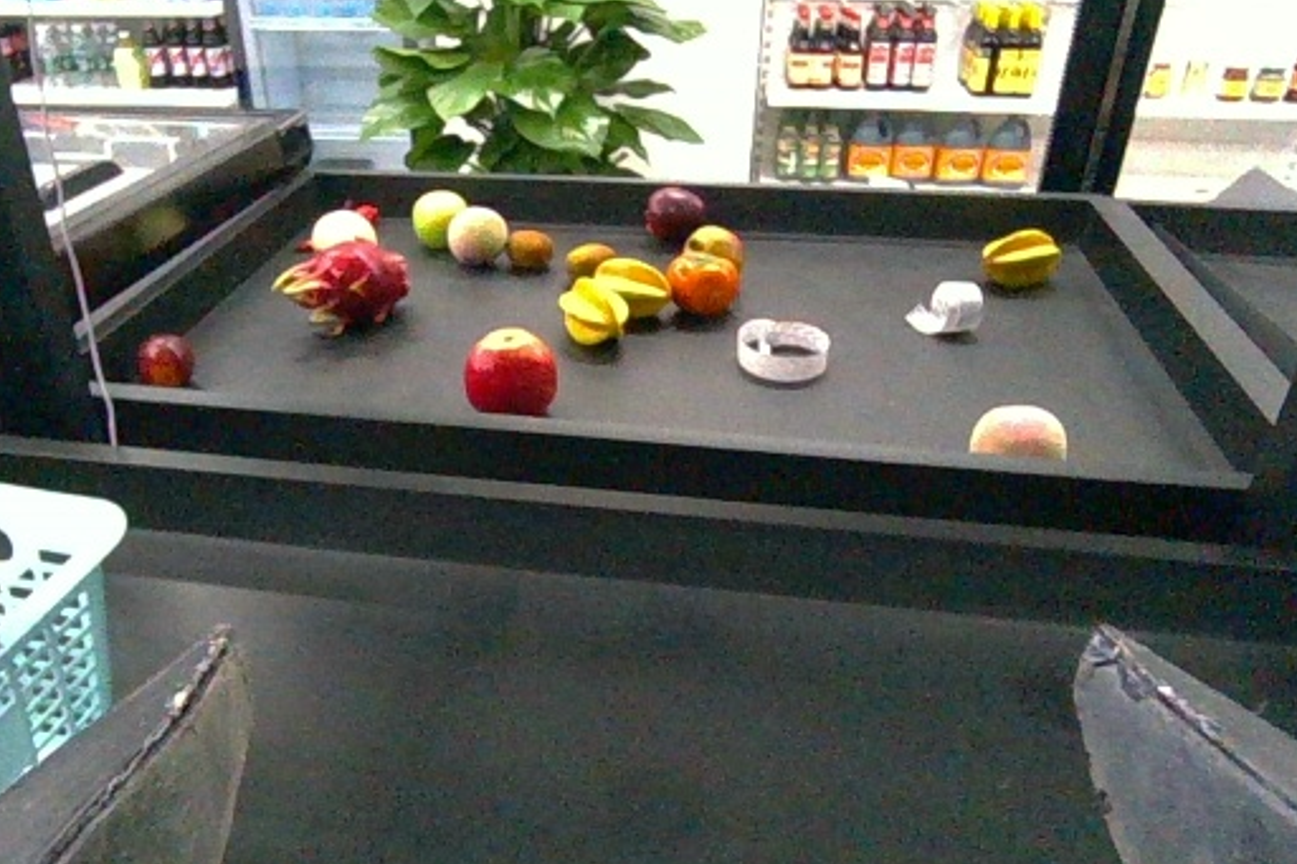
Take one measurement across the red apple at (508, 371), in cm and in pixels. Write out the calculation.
Actual size ≈ 9.0 cm
Opposite edges: (464, 371), (556, 371)
Apparent size = 556 - 464 = 92 px
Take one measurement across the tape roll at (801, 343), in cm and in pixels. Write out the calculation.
Actual size ≈ 9.5 cm
Opposite edges: (739, 349), (827, 356)
Apparent size = √((827 - 739)² + (356 - 349)²) = 88 px
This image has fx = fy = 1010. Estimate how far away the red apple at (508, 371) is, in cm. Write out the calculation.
Distance from the camera = focal length × actual size / apparent size = 1010 × 9.0 / 92 = 98.8 cm
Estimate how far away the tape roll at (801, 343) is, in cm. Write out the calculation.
Distance from the camera = focal length × actual size / apparent size = 1010 × 9.5 / 88 = 109.0 cm
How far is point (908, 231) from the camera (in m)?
1.433
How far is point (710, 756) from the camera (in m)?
0.645
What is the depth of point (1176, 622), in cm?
72.2
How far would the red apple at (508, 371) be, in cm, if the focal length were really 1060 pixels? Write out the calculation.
Distance from the camera = focal length × actual size / apparent size = 1060 × 9.0 / 92 = 103.7 cm
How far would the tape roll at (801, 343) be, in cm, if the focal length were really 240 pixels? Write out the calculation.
Distance from the camera = focal length × actual size / apparent size = 240 × 9.5 / 88 = 25.9 cm
